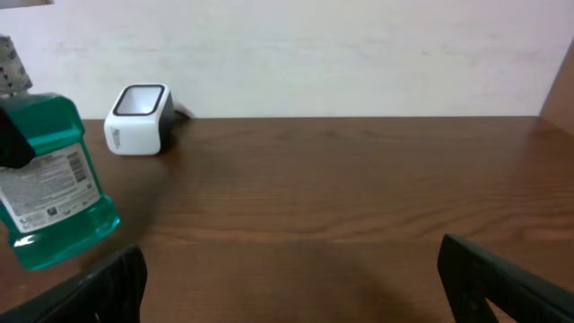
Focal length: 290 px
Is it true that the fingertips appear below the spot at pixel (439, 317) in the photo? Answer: no
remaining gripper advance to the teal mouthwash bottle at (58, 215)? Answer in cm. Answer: 10.9
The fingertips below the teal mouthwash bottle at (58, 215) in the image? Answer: yes
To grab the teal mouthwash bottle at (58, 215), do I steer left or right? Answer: left
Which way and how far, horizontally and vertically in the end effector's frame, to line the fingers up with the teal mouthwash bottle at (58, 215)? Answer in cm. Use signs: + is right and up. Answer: -17.2, -5.8
